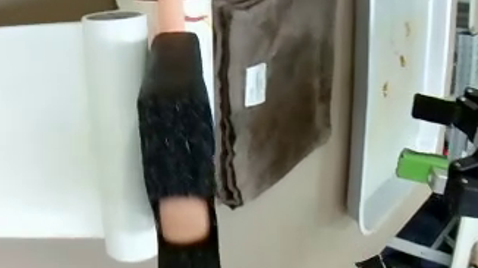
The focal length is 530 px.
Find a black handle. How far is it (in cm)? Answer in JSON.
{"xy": [176, 182], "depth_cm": 15.2}
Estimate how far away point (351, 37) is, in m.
0.53
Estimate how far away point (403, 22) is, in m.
0.63
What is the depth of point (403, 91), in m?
0.67
